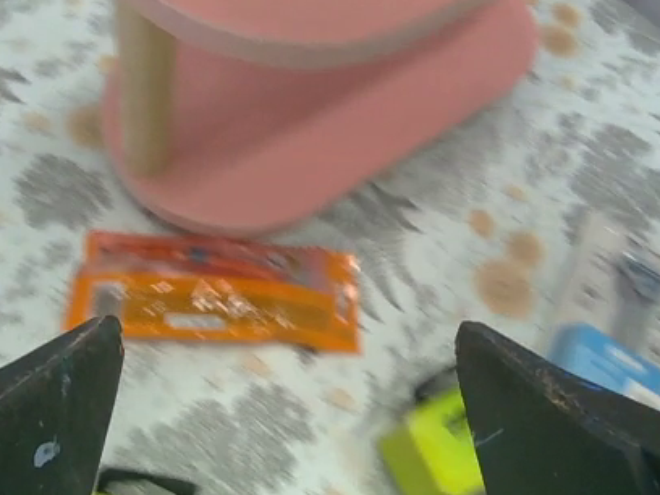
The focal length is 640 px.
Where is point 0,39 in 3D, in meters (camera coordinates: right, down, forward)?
(-0.242, -0.153, 0.453)

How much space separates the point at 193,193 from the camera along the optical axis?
1.334ft

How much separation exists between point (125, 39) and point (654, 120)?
49.0cm

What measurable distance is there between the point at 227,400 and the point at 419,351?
133 mm

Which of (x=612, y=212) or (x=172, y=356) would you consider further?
(x=612, y=212)

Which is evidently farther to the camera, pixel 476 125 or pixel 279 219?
pixel 476 125

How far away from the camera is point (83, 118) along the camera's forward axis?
44.1 centimetres

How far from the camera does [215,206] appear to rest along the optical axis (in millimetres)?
407

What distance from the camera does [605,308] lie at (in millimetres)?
484

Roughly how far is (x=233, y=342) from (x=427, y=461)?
138mm

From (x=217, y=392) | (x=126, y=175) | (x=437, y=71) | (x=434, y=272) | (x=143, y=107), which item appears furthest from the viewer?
(x=437, y=71)

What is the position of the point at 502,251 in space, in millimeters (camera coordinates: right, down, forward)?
(128, 3, 483)

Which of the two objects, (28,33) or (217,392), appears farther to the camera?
(28,33)

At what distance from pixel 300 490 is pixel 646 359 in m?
0.275

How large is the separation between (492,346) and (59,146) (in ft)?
1.254

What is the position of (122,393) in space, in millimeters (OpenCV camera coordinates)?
(-123, 86, 366)

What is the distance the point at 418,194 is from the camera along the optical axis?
488 millimetres

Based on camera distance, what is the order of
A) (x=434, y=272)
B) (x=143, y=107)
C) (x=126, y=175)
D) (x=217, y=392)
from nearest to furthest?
(x=143, y=107), (x=217, y=392), (x=126, y=175), (x=434, y=272)

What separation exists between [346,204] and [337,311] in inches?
3.37

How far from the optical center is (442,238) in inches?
18.69

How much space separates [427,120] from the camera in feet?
1.593

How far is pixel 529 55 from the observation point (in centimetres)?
55.1

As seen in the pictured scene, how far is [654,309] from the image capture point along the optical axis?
49.4cm
